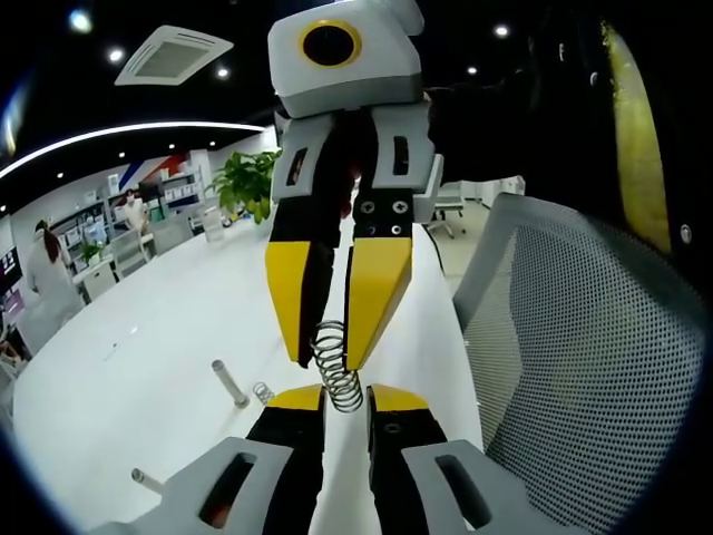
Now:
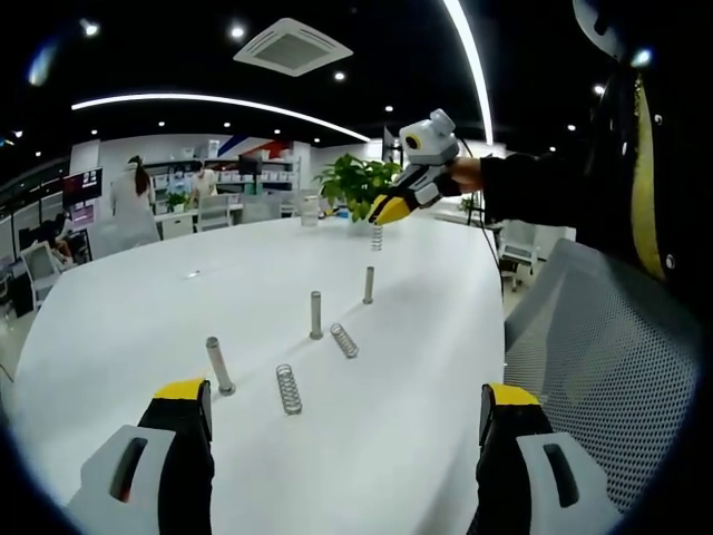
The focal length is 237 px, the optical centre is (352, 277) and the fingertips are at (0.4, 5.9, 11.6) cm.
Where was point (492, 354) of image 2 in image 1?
[447, 343]
